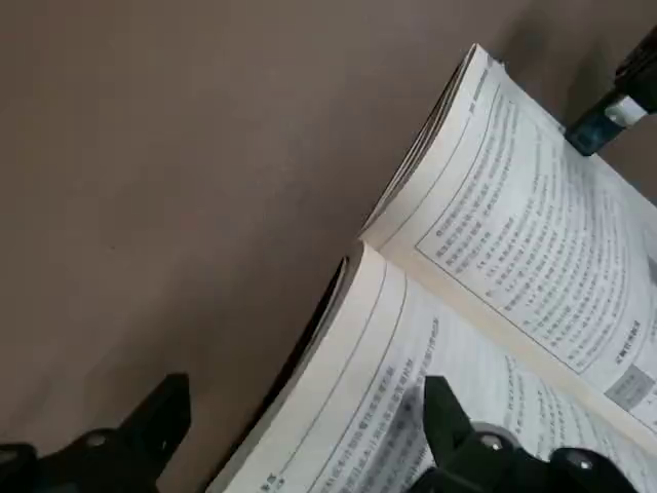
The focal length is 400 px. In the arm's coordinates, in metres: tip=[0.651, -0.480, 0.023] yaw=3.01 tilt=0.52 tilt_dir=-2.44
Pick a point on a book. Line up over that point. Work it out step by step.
Book: at (498, 274)
Spot straight below the gripper: (309, 381)
Gap right in the picture ~ 0.096 m
Gap up in the picture ~ 0.048 m
Picture right, in the arm's axes = (cos(yaw), sin(yaw)) = (cos(3.01), sin(3.01)) = (-0.991, 0.131)
Picture up, in the arm's axes = (-sin(yaw), cos(yaw)) = (-0.131, -0.991)
Move = gap right * picture right + gap up * picture up = 0.096 * (-0.991, 0.131) + 0.048 * (-0.131, -0.991) = (-0.101, -0.035) m
Goal = tip + move = (0.651, -0.480) + (-0.101, -0.035) = (0.550, -0.515) m
Length of the move = sqrt((-0.101)**2 + (-0.035)**2) = 0.107 m
Lined up to begin with (within 0.02 m)? 0.107 >= 0.02, so no
